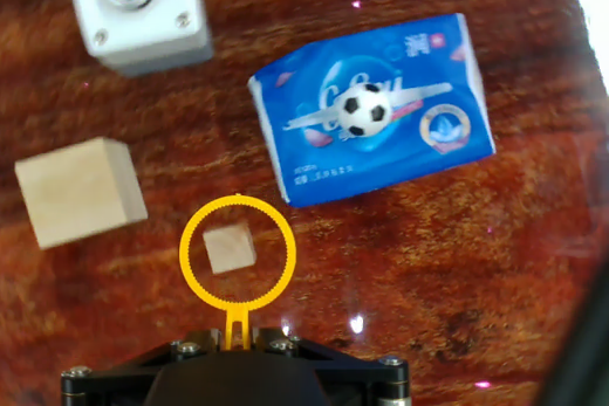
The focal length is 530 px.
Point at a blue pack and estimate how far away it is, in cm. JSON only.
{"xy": [370, 105], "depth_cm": 33.7}
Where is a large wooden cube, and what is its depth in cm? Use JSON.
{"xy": [76, 179], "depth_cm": 34.8}
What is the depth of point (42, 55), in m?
0.408
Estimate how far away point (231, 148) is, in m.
0.402
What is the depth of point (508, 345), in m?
0.394
